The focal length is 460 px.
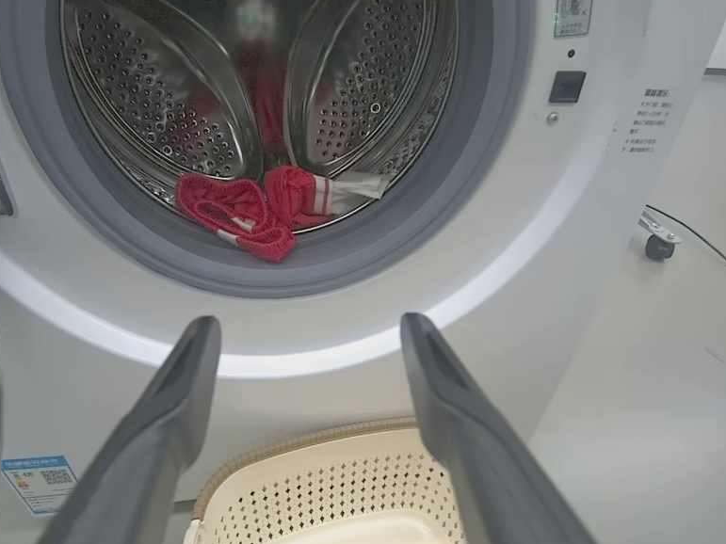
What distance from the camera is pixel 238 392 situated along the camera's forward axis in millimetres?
382

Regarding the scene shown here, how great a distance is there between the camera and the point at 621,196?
35.2 cm

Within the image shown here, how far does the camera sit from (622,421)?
66.2cm

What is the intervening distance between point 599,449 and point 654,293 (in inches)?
16.55

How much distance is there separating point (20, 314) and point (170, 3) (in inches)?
15.45

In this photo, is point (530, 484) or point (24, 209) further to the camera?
point (24, 209)

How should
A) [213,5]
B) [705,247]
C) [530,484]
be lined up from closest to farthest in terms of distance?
[530,484] → [213,5] → [705,247]

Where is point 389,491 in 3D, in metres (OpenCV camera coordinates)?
(0.025, 0.219, 0.481)

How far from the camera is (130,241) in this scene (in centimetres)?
29.8

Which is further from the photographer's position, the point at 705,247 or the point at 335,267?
the point at 705,247

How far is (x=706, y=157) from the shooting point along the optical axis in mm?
1559

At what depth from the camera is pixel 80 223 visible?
283 mm

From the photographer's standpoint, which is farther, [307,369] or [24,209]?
[307,369]

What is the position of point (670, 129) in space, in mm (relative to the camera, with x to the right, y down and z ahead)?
(205, -96, 328)

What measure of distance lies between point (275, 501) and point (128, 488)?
1.352ft

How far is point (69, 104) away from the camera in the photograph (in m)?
0.25

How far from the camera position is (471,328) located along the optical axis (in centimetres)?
39.7

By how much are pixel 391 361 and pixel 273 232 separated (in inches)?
5.75

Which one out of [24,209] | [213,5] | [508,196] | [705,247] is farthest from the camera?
[705,247]

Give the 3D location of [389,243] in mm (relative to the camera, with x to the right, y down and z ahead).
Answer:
(18, -21, 347)

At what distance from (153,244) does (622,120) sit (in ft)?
1.05

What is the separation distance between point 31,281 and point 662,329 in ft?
2.96

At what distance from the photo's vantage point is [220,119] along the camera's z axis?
1.843 feet
